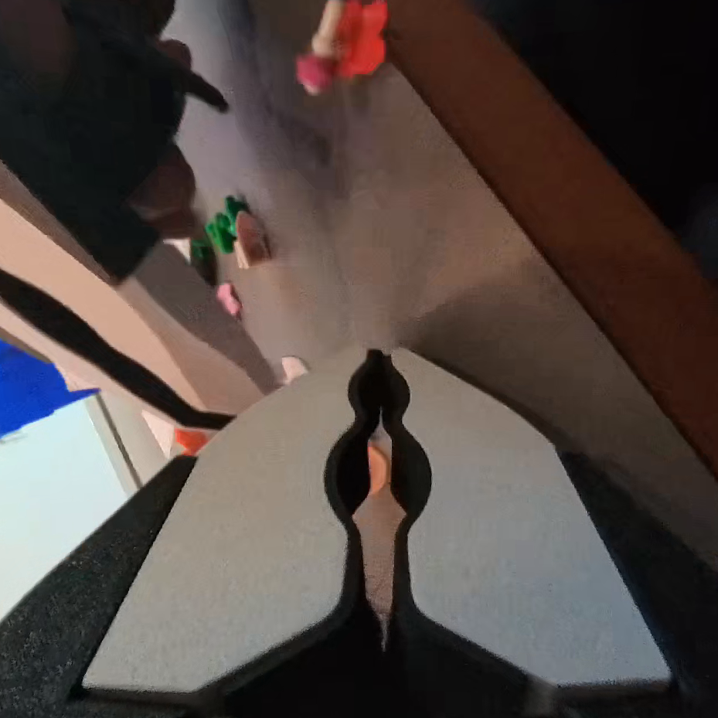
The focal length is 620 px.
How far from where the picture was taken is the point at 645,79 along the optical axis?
225mm

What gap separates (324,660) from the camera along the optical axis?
68 millimetres

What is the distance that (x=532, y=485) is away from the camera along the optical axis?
3.43 inches

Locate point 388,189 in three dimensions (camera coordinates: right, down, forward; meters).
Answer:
(0.007, -0.035, 0.132)

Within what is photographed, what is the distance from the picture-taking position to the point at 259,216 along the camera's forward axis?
190mm

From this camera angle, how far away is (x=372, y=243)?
143mm

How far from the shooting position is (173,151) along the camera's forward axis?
142 millimetres

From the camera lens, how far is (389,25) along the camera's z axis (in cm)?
12.3

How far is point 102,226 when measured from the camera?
0.12 m

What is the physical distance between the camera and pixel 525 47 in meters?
0.26
